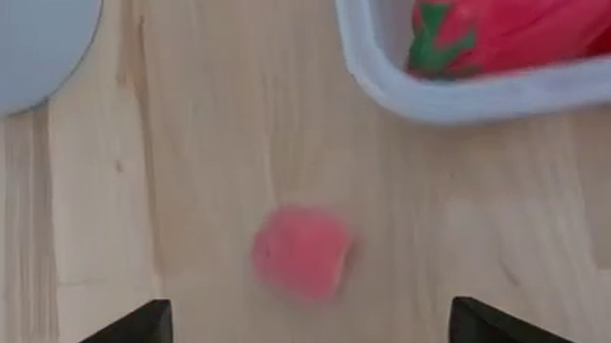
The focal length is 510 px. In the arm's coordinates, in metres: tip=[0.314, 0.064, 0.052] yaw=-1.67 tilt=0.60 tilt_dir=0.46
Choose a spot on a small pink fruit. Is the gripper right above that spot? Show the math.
Small pink fruit: at (300, 251)
Where the gripper would land: (353, 314)
Gap right in the picture ≈ -0.012 m
Gap up in the picture ≈ 0.019 m
Picture right, in the arm's axes = (cos(yaw), sin(yaw)) = (cos(-1.67), sin(-1.67)) = (-0.099, -0.995)
Picture up, in the arm's axes = (-sin(yaw), cos(yaw)) = (0.995, -0.099)
Move = gap right × picture right + gap up × picture up = -0.012 × (-0.099, -0.995) + 0.019 × (0.995, -0.099) = (0.020, 0.010) m
New position = tip + move = (0.314, 0.064) + (0.020, 0.010) = (0.334, 0.074) m
Distance to move = √(0.020² + 0.010²) = 0.022 m
Lined up (within 0.02 m)? 0.022 ≥ 0.02, so no
